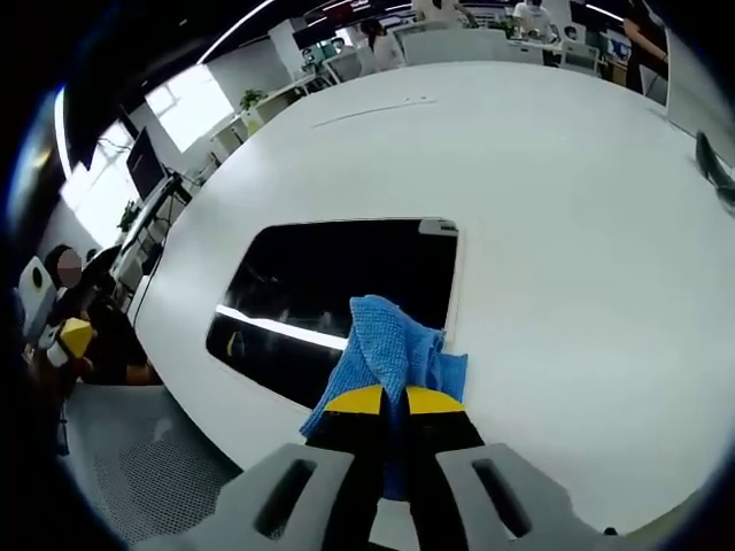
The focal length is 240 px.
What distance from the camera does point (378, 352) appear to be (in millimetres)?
109

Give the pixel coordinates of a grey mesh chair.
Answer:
(149, 459)

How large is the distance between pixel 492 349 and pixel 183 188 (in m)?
1.110

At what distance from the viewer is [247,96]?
2891 millimetres

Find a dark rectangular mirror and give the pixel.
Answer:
(339, 293)

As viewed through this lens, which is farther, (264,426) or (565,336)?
(264,426)

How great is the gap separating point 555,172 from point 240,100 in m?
5.460

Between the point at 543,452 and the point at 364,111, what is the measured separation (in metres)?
0.588

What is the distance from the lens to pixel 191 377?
0.620ft

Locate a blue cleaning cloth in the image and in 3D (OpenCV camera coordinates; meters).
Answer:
[391,350], at (0.006, 0.033, 0.108)

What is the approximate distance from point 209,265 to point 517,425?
1.260 ft

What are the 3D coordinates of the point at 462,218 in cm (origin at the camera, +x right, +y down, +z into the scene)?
(6.8, -5.0, 18.6)

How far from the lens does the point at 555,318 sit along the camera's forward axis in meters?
0.121

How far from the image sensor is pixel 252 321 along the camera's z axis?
192 mm

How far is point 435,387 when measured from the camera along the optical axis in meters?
0.108

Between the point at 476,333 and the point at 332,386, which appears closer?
the point at 332,386

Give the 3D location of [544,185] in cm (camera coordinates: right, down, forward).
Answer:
(15.8, -9.0, 17.8)

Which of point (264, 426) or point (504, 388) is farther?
point (264, 426)

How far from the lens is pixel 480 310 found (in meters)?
0.142

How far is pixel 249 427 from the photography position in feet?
0.464
